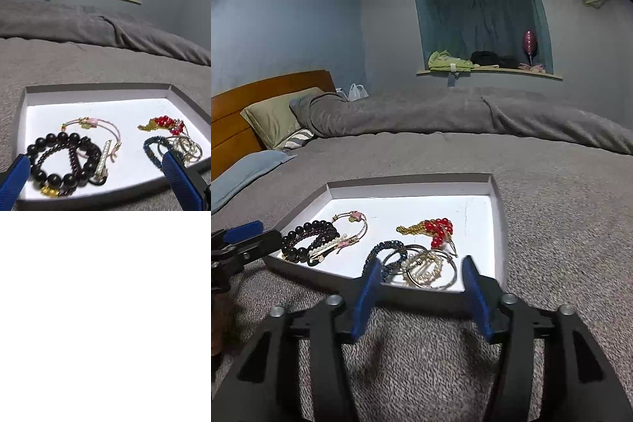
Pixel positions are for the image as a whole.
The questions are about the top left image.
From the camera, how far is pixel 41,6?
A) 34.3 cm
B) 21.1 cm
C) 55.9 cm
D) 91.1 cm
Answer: D)
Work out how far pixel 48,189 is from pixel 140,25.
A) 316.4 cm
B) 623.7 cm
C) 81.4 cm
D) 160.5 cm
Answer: C)
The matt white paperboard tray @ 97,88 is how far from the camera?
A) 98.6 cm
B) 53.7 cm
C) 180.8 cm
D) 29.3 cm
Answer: D)
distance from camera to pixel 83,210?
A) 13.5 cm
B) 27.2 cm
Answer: A)
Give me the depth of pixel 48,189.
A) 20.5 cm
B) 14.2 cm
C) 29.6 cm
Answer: B)
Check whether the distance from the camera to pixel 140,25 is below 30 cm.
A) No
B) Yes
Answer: A)
